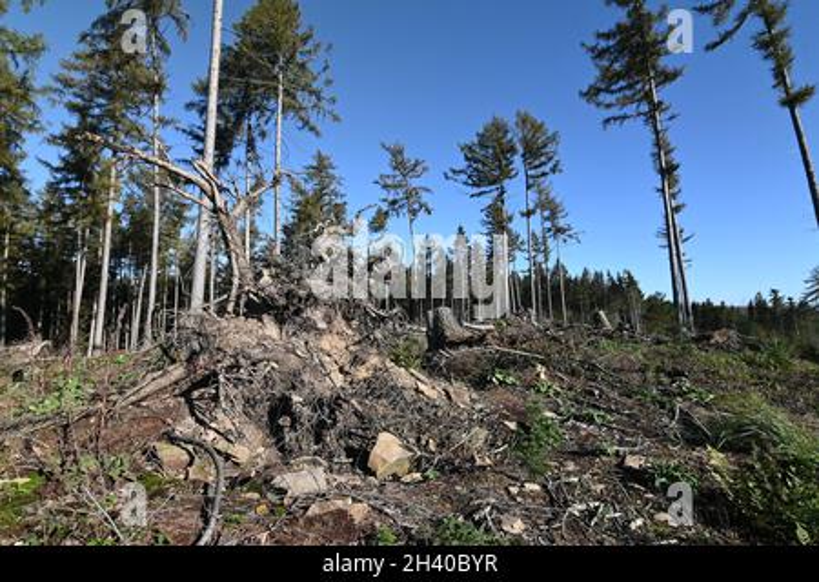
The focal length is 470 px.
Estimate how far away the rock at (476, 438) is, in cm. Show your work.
Edges: (476, 427), (476, 452)
True size ~ 26.9 cm
Size in pixels = 452 - 427 = 25 px
Distance from the camera = focal length * true size / size in pixels = 470 * 26.9 / 25 = 505.7 cm
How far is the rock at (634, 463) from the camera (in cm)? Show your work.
Edges: (621, 461), (646, 463)
True size ~ 24.3 cm
Size in pixels = sqrt((646 - 621)**2 + (463 - 461)**2) = 25 px
Distance from the camera = focal length * true size / size in pixels = 470 * 24.3 / 25 = 456.8 cm
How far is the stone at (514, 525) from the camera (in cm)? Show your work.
Edges: (500, 525), (526, 526)
True size ~ 19.9 cm
Size in pixels = sqrt((526 - 500)**2 + (526 - 525)**2) = 26 px
Distance from the camera = focal length * true size / size in pixels = 470 * 19.9 / 26 = 359.7 cm
